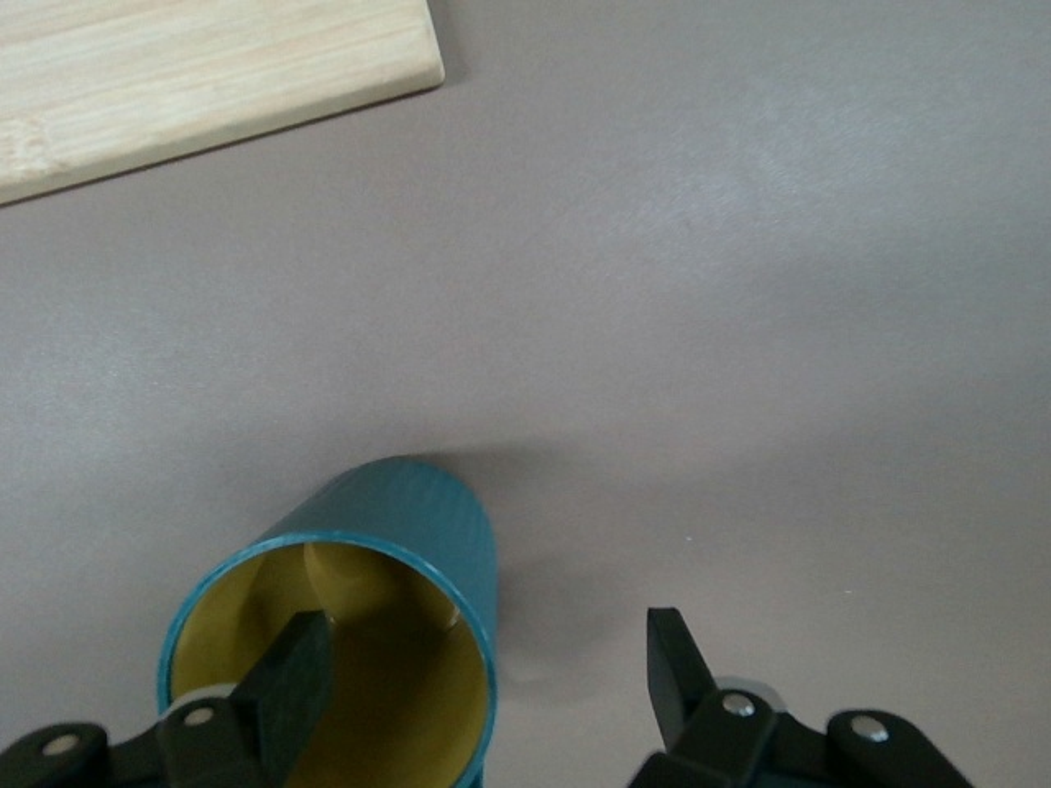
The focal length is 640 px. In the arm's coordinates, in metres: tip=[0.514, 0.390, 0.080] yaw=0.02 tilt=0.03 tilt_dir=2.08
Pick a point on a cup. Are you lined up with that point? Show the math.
Cup: at (429, 521)
Where the gripper would land: (487, 627)
Gap right in the image ≈ -0.015 m
Gap up in the image ≈ 0.025 m
Image right, in the arm's axes = (cos(yaw), sin(yaw)) = (cos(0.02), sin(0.02)) = (1.000, 0.020)
Image up, in the arm's axes = (-sin(yaw), cos(yaw)) = (-0.020, 1.000)
Move = gap right × image right + gap up × image up = -0.015 × (1.000, 0.020) + 0.025 × (-0.020, 1.000) = (-0.015, 0.025) m
Target = tip + move = (0.514, 0.390) + (-0.015, 0.025) = (0.499, 0.415) m
Length of the move = √((-0.015)² + 0.025²) = 0.029 m
Lined up (within 0.02 m)? 0.029 ≥ 0.02, so no
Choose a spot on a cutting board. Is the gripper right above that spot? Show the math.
Cutting board: at (197, 66)
Where the gripper would land: (487, 627)
Gap right in the image ≈ -0.097 m
Gap up in the image ≈ 0.165 m
Image right, in the arm's axes = (cos(yaw), sin(yaw)) = (cos(0.02), sin(0.02)) = (1.000, 0.020)
Image up, in the arm's axes = (-sin(yaw), cos(yaw)) = (-0.020, 1.000)
Move = gap right × image right + gap up × image up = -0.097 × (1.000, 0.020) + 0.165 × (-0.020, 1.000) = (-0.100, 0.163) m
Target = tip + move = (0.514, 0.390) + (-0.100, 0.163) = (0.414, 0.553) m
Length of the move = √((-0.100)² + 0.163²) = 0.191 m
Lined up (within 0.02 m)? 0.191 ≥ 0.02, so no
